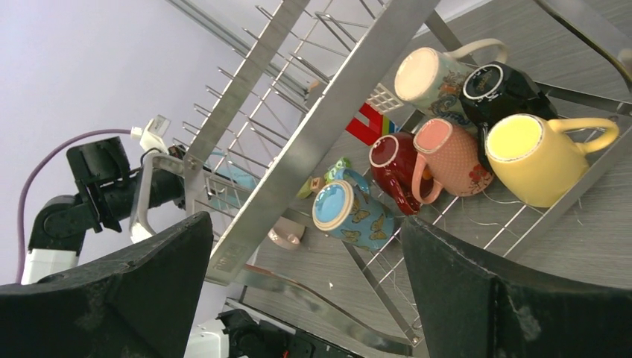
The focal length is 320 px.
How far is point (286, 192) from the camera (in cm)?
24.2
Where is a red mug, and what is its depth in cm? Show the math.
Position in the image: (393, 152)
Edges: (391, 134), (395, 202)
Apparent size = sqrt((395 - 391)^2 + (202 - 134)^2) = 68 px
True size ≈ 10.6 cm
Depth = focal length * true size / apparent size = 320 * 10.6 / 68 = 49.9 cm
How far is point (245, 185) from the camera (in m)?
0.419
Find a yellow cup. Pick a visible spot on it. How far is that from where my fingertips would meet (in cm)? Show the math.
Where the fingertips would meet: at (305, 222), depth ≈ 14.9 cm
Yellow cup: at (536, 158), depth ≈ 31.7 cm
Ahead = object depth - fingertip depth = 31.7 - 14.9 = 16.8 cm
Right of the fingertips ≈ 22.5 cm
Down from the fingertips ≈ -4.2 cm
Total distance = sqrt(ahead^2 + right^2 + down^2) = sqrt(16.8^2 + 22.5^2 + (-4.2)^2) = 28.4 cm
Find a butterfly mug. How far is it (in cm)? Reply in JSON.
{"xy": [352, 216], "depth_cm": 47.1}
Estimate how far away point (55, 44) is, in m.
0.725
